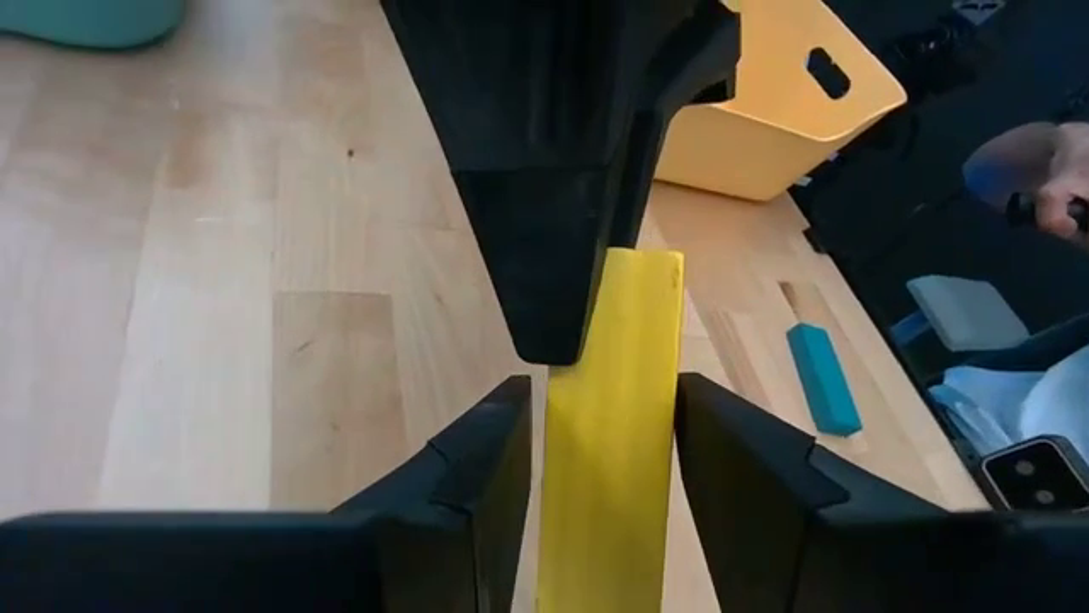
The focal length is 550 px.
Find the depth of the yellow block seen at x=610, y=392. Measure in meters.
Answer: 0.101 meters
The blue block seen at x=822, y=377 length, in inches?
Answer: 3.0 inches
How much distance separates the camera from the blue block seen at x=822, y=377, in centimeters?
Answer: 33.5 centimeters
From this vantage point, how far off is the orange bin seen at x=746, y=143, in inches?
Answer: 15.1 inches
